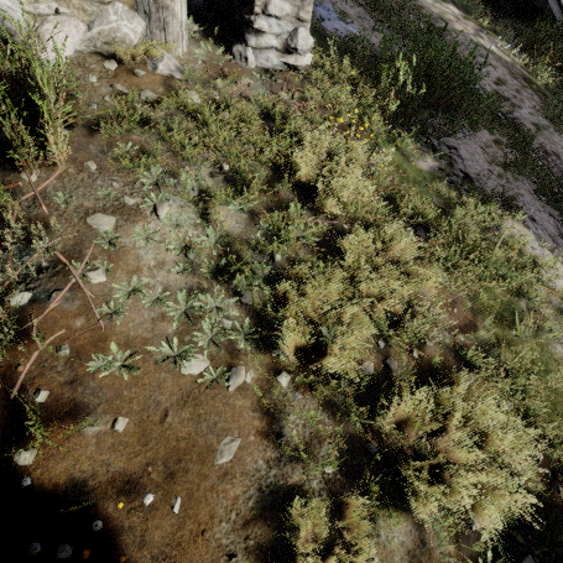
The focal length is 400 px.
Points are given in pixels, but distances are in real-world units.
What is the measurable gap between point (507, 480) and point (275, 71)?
409cm

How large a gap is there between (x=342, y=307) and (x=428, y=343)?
0.72 m

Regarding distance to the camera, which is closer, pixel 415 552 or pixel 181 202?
pixel 415 552

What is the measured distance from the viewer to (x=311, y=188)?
3.37 m

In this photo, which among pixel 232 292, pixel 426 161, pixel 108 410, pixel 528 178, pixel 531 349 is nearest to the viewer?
pixel 108 410

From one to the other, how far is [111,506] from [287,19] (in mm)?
4262

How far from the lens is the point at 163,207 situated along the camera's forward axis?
273 centimetres

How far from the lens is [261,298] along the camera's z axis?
2618mm

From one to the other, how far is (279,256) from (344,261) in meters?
0.52

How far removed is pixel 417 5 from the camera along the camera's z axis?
650 centimetres

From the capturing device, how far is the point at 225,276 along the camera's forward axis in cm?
249

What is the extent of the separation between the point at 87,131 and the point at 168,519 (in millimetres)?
2636

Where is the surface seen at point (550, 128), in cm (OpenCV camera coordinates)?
(367, -209, 546)

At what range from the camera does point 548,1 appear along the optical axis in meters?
7.80

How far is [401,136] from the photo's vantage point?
4.07 metres

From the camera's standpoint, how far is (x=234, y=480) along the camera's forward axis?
1969 mm

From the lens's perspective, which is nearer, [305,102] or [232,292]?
[232,292]

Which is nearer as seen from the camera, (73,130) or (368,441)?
(368,441)

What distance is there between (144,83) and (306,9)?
1785 millimetres

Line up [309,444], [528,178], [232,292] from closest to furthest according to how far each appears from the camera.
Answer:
[309,444]
[232,292]
[528,178]

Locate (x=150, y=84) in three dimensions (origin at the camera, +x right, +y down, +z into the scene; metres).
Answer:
(-1.11, -1.66, 3.44)

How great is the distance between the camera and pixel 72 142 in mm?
2853

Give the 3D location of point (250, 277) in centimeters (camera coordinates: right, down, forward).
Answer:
(-21, -2, 268)
